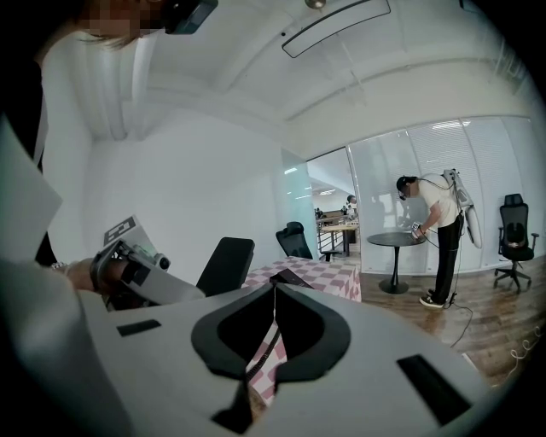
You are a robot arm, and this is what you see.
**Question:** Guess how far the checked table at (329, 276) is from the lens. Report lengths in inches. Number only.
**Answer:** 25.4

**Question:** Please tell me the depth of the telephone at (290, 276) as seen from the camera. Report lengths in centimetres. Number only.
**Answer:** 56.3

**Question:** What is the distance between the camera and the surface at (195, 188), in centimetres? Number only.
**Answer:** 100.8

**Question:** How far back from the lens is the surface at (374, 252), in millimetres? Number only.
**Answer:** 1831

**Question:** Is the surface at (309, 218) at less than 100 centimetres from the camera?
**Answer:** no

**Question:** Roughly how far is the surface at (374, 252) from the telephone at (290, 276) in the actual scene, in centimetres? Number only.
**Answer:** 209.6

